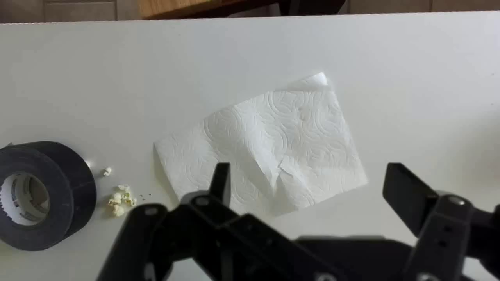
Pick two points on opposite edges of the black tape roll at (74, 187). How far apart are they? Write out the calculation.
True size ~ 15.4 cm
Opposite edges: (48, 141), (48, 248)
Size in pixels = 248 - 141 = 107 px
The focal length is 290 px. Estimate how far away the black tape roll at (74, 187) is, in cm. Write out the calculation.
Depth = focal length * true size / size in pixels = 290 * 15.4 / 107 = 41.7 cm
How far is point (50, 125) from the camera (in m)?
0.454
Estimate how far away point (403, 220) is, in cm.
14.2
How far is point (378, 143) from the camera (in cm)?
42.1
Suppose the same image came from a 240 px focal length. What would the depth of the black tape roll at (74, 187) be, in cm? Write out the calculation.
Depth = focal length * true size / size in pixels = 240 * 15.4 / 107 = 34.5 cm
